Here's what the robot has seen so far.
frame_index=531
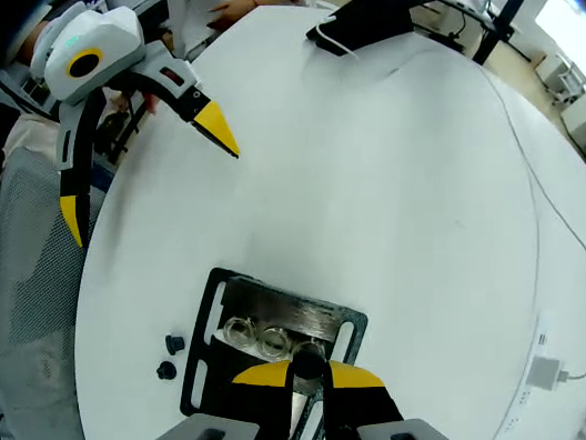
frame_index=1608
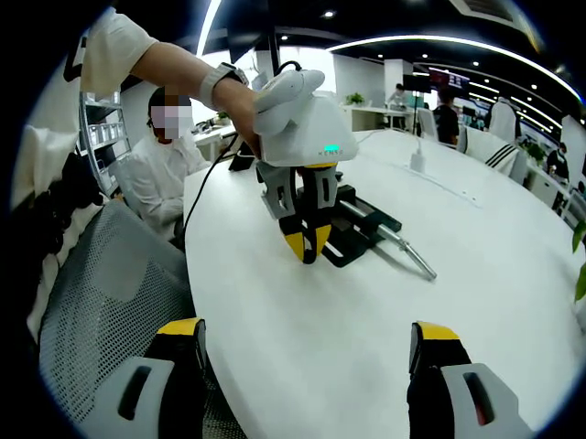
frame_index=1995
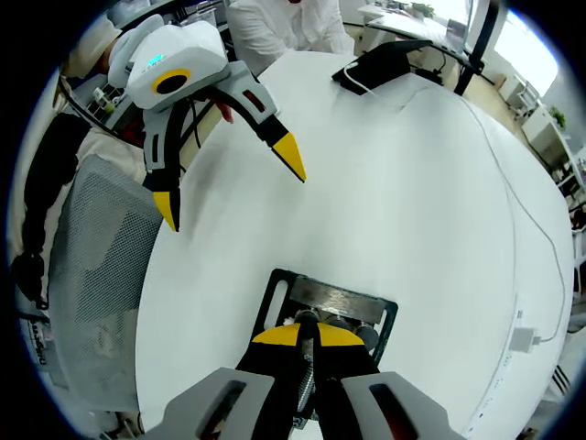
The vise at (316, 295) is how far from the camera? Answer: 14.8 centimeters from the camera.
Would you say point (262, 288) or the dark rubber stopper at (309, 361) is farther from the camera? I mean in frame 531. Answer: Point (262, 288) is the more distant one.
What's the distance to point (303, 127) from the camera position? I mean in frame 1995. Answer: It's about 25.0 centimeters away.
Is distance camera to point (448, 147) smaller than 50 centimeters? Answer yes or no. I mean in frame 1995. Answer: Yes
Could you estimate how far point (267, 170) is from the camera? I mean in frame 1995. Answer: Roughly 23.3 centimeters.
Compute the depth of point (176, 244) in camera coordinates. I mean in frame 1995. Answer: Its depth is about 21.5 centimeters.
